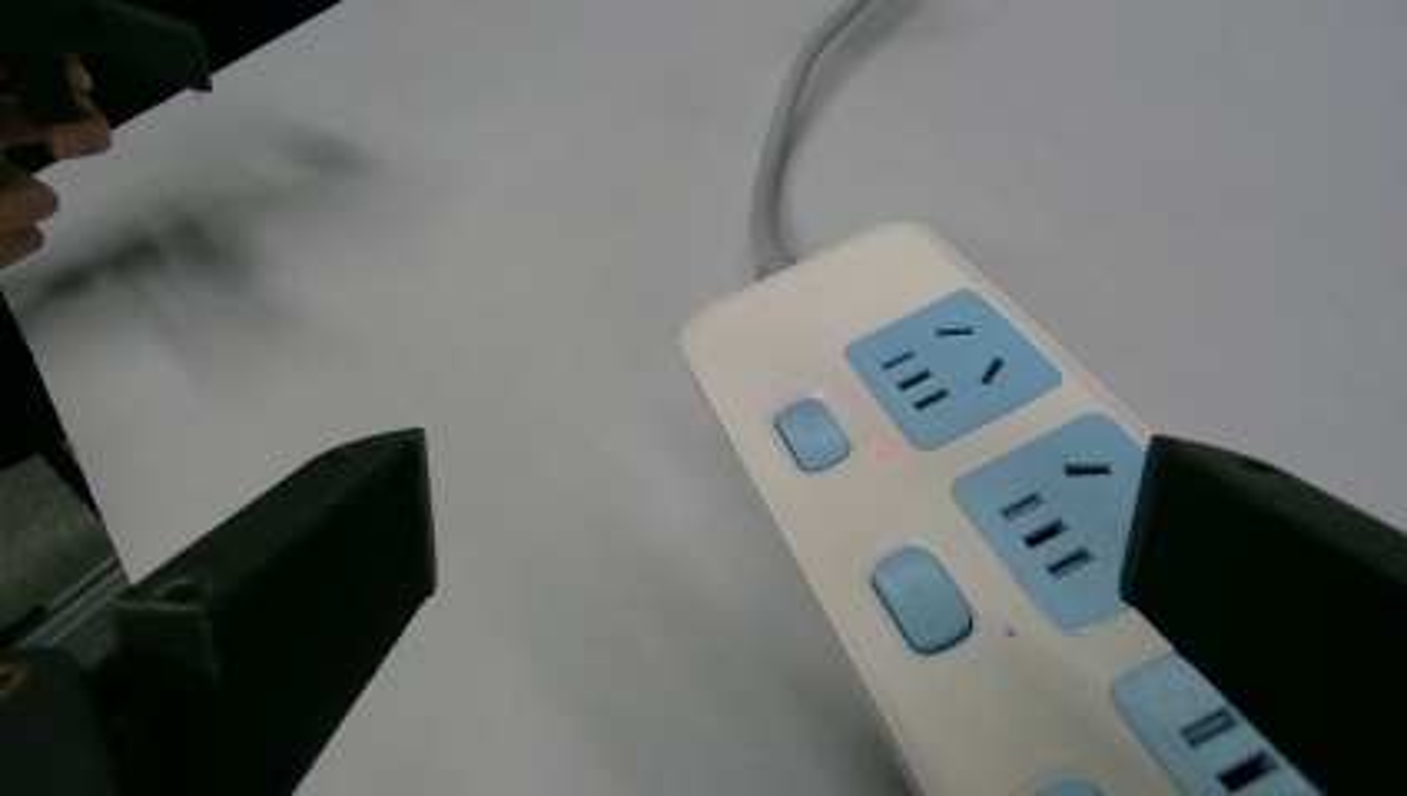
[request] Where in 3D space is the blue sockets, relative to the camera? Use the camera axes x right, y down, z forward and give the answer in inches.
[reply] 2.1, -0.3, 6.0
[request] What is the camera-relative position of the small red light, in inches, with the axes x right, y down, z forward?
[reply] 1.4, 0.4, 5.7
